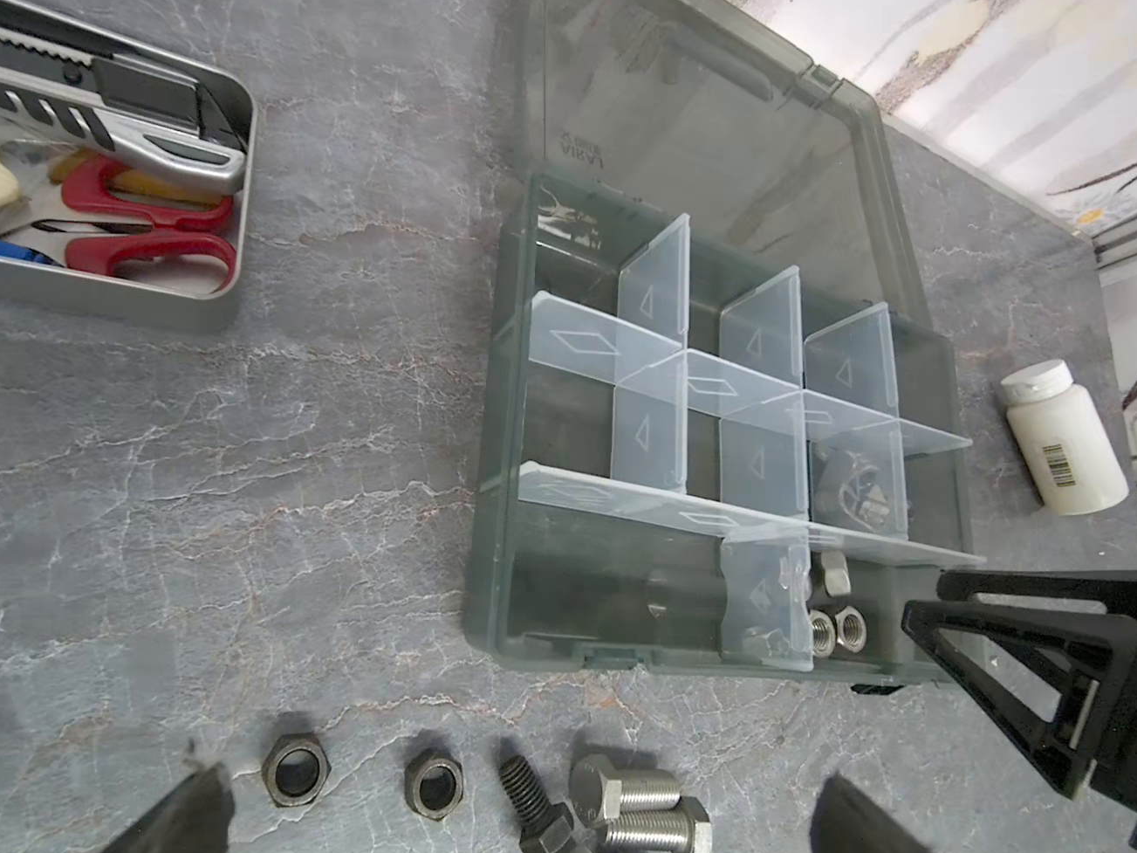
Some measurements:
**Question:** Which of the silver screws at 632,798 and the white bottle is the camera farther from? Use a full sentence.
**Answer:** For the silver screws at 632,798 versus the white bottle, the deeper object is the white bottle.

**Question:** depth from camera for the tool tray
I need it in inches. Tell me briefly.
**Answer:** From the lens, the tool tray is about 8.0in away.

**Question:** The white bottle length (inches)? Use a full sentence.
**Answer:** The true length of the white bottle, not its pixel size, is 4.5in.

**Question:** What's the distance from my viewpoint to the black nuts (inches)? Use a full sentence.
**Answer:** Looking through the camera, the black nuts are about 8.3in away.

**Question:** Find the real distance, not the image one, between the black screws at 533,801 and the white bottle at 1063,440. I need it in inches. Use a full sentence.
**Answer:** The black screws at 533,801 and the white bottle sit about 18.6in from each other.

